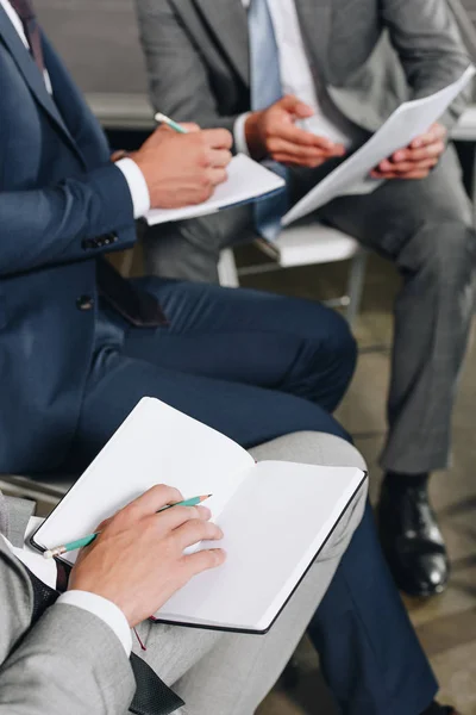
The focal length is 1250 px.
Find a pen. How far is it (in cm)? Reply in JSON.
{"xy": [93, 536], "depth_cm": 118.0}
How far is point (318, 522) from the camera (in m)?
1.19
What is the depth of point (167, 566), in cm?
113.9
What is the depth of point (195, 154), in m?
1.60
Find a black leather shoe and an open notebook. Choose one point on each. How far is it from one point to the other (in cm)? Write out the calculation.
Black leather shoe: pixel (412, 539), depth ≈ 184.0 cm
Open notebook: pixel (239, 503), depth ≈ 124.8 cm
Difference across the image ≈ 28.3 cm
Depth difference = 184.0 - 124.8 = 59.2 cm
Distance = √(difference across the image² + depth difference²) = √(28.3² + 59.2²) = 65.6 cm
